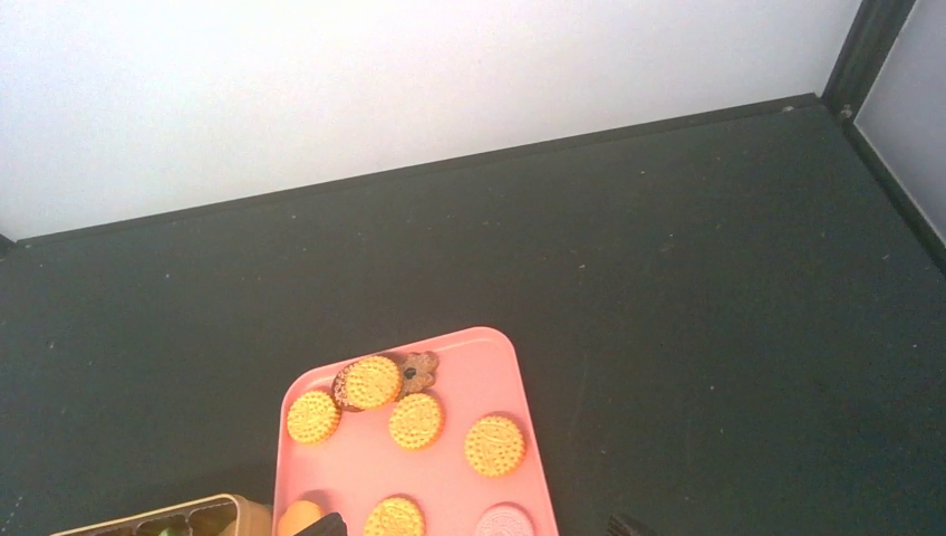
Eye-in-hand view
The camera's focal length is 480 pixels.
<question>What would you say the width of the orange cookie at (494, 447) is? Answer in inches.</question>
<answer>I'd say 1.8 in.</answer>
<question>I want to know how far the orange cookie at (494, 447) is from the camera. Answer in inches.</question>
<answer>It's about 14.7 in away.</answer>
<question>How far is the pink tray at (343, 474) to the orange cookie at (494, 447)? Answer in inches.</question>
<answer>It's about 5.2 in.</answer>
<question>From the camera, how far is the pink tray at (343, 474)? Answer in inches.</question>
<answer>Somewhere near 15.7 in.</answer>
